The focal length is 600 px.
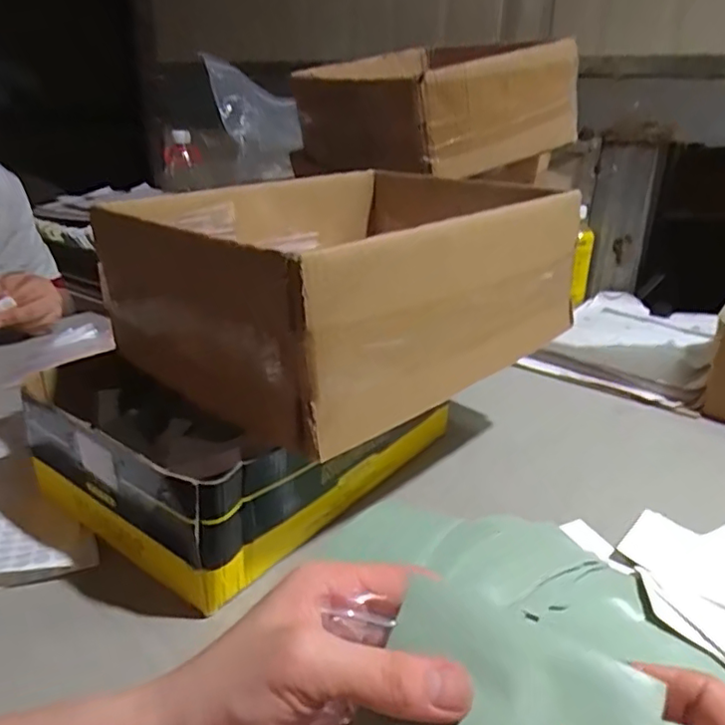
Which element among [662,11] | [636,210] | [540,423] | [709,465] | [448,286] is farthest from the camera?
[636,210]

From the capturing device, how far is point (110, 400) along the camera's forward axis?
1.674 feet

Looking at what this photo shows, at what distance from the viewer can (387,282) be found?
1.165ft

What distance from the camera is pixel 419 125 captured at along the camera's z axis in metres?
0.676

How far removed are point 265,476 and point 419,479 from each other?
16.9 centimetres

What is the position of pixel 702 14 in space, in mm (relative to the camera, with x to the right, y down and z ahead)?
(454, -464, 806)

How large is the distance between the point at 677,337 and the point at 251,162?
2.436 ft

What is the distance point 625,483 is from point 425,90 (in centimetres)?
45.7

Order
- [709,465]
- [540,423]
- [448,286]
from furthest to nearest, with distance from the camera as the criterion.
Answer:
1. [540,423]
2. [709,465]
3. [448,286]

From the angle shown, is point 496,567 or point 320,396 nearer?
point 320,396

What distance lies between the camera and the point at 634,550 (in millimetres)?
427

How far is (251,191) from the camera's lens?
1.808 feet

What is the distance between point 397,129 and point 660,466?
58.1cm

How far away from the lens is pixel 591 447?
59.0 cm

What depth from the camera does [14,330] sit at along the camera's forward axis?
2.425 ft

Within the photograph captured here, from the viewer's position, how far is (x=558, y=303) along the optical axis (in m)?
0.509

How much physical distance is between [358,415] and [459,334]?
0.097 m

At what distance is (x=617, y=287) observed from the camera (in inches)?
38.29

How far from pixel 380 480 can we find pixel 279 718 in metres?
0.291

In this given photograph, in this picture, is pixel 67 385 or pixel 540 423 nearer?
pixel 67 385

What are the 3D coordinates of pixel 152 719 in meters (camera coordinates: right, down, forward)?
(-0.079, 0.134, 0.226)

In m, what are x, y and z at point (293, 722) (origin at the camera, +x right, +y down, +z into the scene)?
(-0.025, 0.131, 0.220)

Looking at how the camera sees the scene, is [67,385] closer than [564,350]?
Yes
